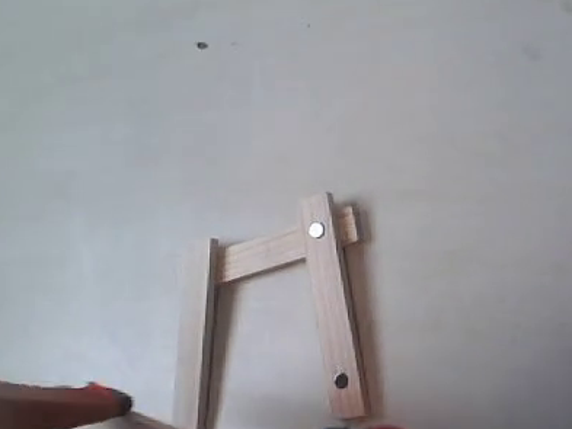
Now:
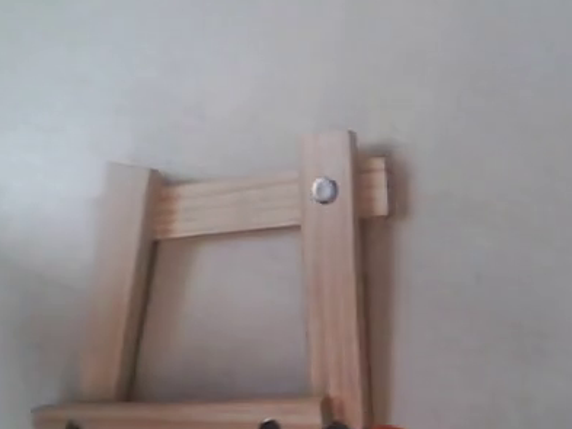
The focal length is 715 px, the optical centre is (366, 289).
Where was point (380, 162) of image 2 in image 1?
[349, 209]
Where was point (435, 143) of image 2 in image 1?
[380, 191]
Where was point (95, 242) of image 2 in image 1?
[178, 298]
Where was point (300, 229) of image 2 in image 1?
[306, 260]
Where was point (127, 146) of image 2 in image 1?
[194, 235]
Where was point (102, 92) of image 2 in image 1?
[176, 207]
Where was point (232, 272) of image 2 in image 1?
[267, 296]
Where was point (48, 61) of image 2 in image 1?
[141, 197]
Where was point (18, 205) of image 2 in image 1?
[126, 288]
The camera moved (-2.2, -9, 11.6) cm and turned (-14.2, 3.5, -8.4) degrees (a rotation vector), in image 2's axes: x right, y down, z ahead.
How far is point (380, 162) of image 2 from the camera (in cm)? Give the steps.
Same point in image 1: (349, 209)
Lens distortion: small
Corrected for the turn = (349, 209) rotated by (14.2, -3.5, 8.4) degrees = (329, 15)
Shift in y = 15 − 162 = -147 px
Pixels from centre = 15 − 289 = -274 px
Depth = (focal length × move down − pixels from centre × move ahead) ÷ shift = (715 × (-9) − (-274) × 11.6) ÷ (-147) = (-6435 − (-3178.4)) ÷ (-147) = -3256.6 ÷ (-147) = 22.2 cm
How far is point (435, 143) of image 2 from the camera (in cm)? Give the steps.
Same point in image 1: (380, 191)
Lens distortion: small
Corrected for the turn = (380, 191) rotated by (14.2, -3.5, 8.4) degrees = (364, 1)
Shift in y = 1 − 143 = -142 px
Pixels from centre = 1 − 289 = -288 px
Depth = (focal length × move down − pixels from centre × move ahead) ÷ shift = (715 × (-9) − (-288) × 11.6) ÷ (-142) = (-6435 − (-3340.8)) ÷ (-142) = -3094.2 ÷ (-142) = 21.8 cm
